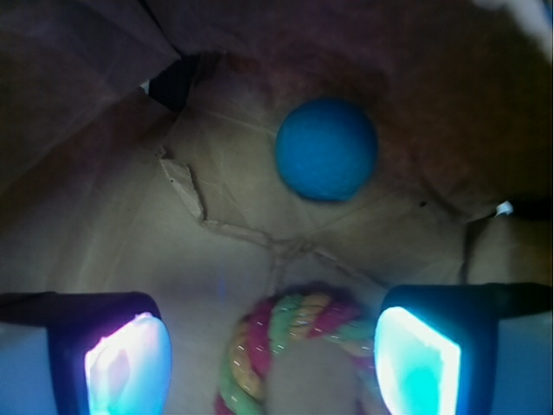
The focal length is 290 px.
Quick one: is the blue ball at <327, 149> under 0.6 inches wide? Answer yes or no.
No.

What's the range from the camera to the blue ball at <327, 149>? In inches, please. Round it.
About 4 inches.

